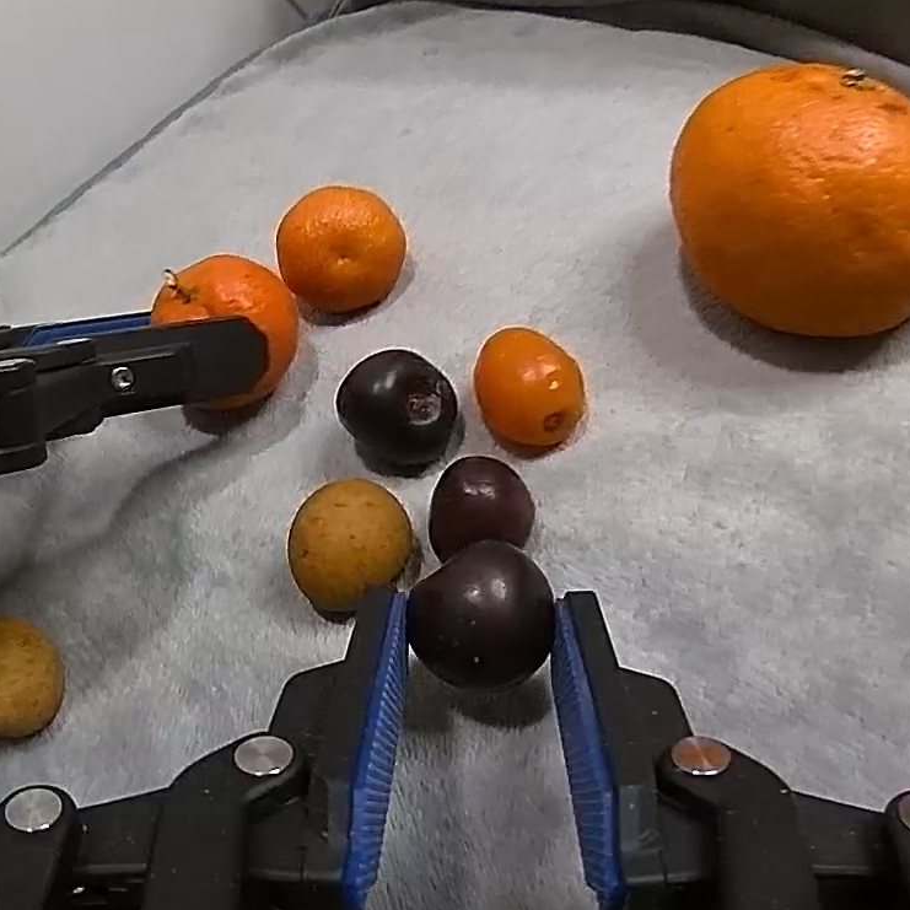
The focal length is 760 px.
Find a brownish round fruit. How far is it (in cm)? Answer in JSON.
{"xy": [11, 667], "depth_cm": 13.9}
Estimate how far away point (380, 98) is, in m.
0.298
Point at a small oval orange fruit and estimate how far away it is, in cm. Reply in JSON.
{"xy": [529, 391], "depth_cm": 16.0}
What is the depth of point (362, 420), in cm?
16.6
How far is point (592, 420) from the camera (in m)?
0.169
